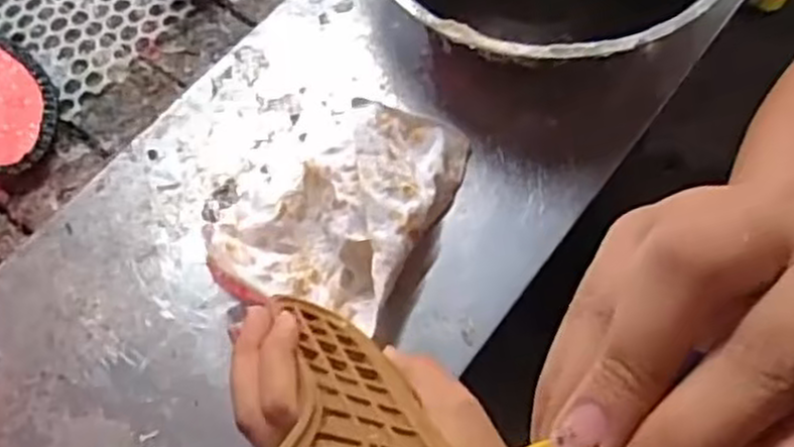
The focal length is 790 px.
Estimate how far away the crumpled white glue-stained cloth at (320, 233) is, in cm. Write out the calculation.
Edge pixels: (376, 101), (256, 302)
Actual size ≈ 12.6 cm
Size in pixels = sqrt((376 - 256)^2 + (302 - 101)^2) = 234 px
Distance = focal length * actual size / size in pixels = 790 * 12.6 / 234 = 42.5 cm
